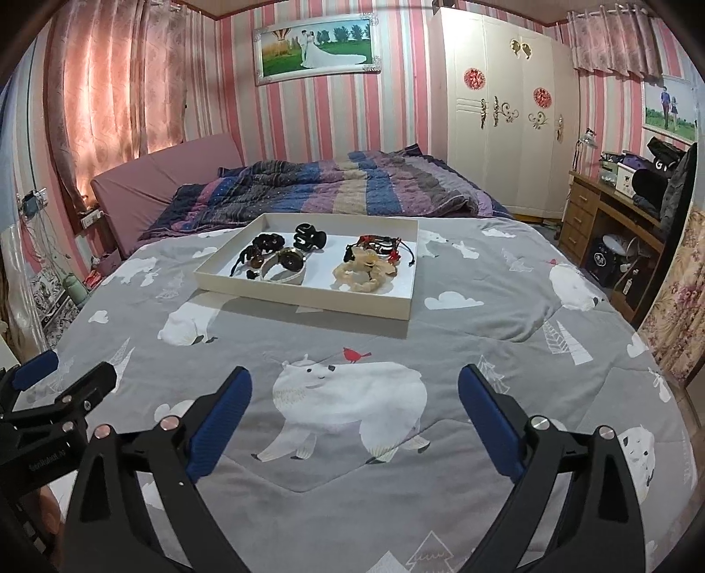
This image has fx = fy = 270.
Prompt: Given 900 mm, is the watch located at 288,260 nearer the camera than that? Write 1 for yes and 0 for no.
Response: 1

Prompt: Camera-to-shallow white tray located at 304,300 range?
Response: Approximately 343 mm.

Prompt: the spot at pixel 388,471 vs the spot at pixel 182,138, which is further away
Response: The spot at pixel 182,138 is further away.

Prompt: If I'm looking through this camera, how far away is the spot at pixel 487,351?
Response: Estimated at 272 mm.

Prompt: How far is the shallow white tray located at 304,300 from the spot at pixel 388,471?
Response: Around 227 mm, point to point.

Prompt: Looking at this photo, what's the depth of the spot at pixel 526,386?
Response: Estimated at 227 mm.

Prompt: Depth to the spot at pixel 414,168, please.
Response: It's about 1975 mm away.

